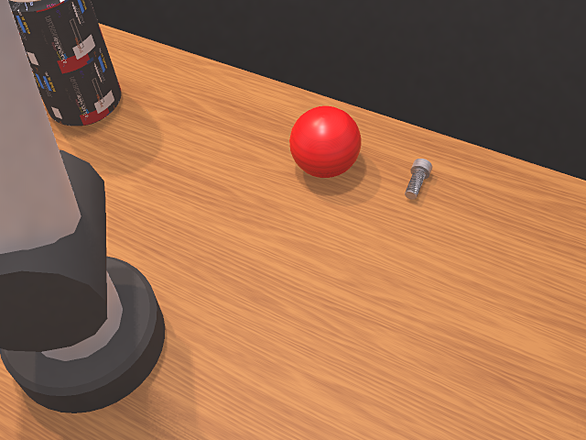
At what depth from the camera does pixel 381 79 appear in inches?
38.88

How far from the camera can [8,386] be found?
1.735 feet

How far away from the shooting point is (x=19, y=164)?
0.362 meters

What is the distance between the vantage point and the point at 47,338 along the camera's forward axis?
0.448 meters

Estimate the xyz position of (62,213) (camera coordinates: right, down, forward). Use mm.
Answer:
(-124, -4, 408)

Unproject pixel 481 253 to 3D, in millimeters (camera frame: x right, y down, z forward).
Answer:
(138, 25, 567)

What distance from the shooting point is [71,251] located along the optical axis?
0.417 m

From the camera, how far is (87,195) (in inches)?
17.75

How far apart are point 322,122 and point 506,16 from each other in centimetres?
34.8

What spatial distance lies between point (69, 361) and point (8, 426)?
66 millimetres

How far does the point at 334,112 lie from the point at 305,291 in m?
0.140

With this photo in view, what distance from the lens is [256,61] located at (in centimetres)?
108.6

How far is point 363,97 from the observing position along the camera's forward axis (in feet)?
3.377

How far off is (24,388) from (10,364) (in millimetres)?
18

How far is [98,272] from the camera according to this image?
43.0 centimetres

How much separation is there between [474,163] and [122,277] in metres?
0.292

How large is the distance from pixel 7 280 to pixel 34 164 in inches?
2.71

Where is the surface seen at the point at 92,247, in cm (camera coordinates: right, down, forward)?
(-11.4, 1.5, 43.4)
